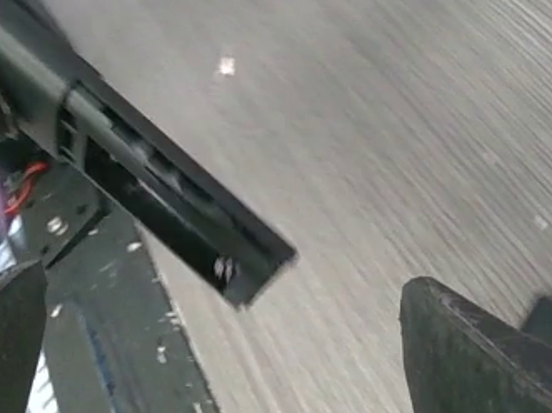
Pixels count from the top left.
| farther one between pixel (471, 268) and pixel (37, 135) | Pixel (471, 268). |
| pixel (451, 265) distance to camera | 30.0 cm. |
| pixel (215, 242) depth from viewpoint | 15.8 cm. |
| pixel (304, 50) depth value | 37.3 cm. |
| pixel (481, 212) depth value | 29.7 cm. |
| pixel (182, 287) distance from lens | 38.8 cm. |
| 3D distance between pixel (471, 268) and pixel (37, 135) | 18.7 cm. |
